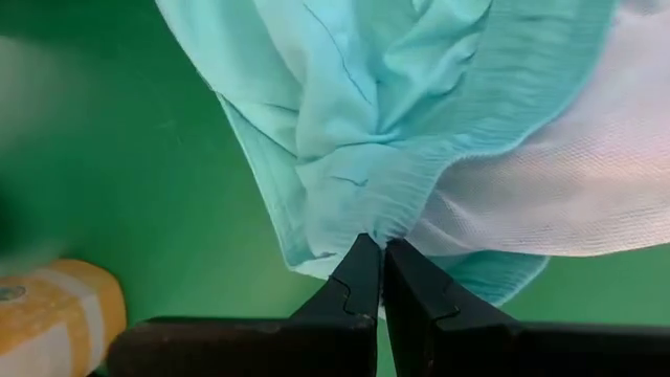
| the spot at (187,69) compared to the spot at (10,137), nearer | the spot at (187,69) |
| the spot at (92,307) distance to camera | 22.9 cm |
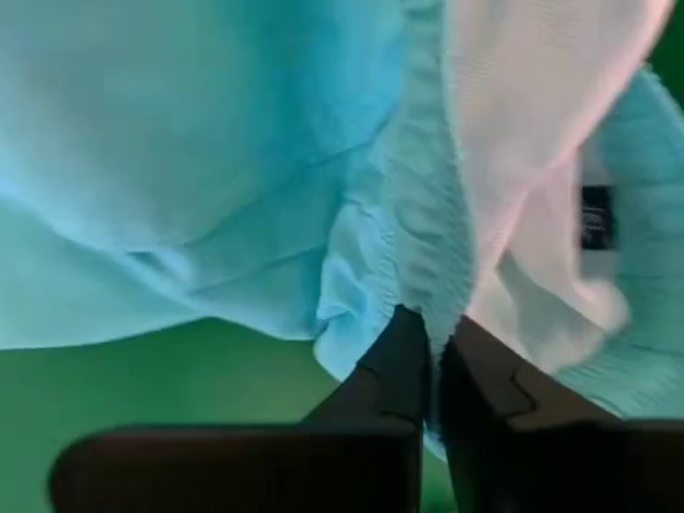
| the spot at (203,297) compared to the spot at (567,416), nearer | the spot at (567,416) |
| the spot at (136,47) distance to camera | 15.2 cm |
